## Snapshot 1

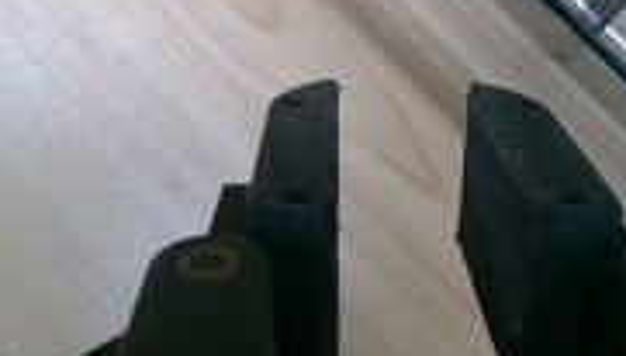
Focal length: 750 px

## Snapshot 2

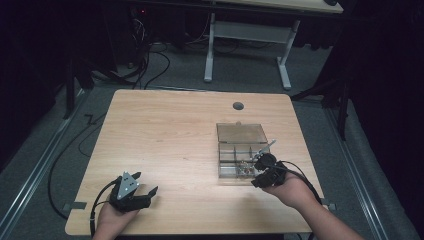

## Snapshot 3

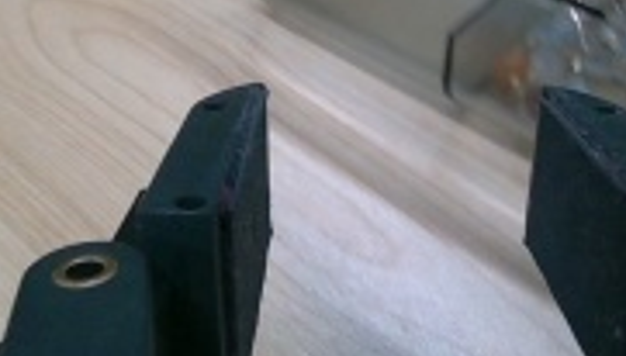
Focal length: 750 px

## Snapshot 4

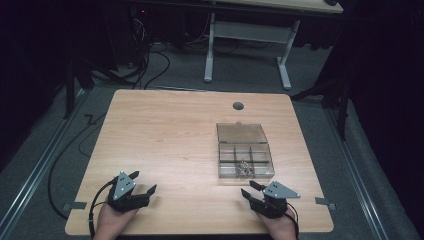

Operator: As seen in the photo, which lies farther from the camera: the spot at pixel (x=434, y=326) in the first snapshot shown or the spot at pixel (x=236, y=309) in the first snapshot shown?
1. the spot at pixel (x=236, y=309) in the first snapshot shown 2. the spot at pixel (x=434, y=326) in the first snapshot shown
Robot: 2.
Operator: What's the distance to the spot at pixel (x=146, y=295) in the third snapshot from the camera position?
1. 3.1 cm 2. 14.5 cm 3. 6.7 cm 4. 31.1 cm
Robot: 3.
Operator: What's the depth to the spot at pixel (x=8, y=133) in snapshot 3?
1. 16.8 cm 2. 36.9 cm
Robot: 1.
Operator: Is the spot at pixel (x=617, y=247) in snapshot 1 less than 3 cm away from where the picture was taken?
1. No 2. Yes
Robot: 1.
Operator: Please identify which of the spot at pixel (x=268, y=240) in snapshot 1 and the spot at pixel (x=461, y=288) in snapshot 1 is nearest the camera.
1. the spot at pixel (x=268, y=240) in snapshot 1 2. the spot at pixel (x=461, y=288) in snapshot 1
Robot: 1.
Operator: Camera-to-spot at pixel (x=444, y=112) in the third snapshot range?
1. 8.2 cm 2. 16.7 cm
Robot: 2.
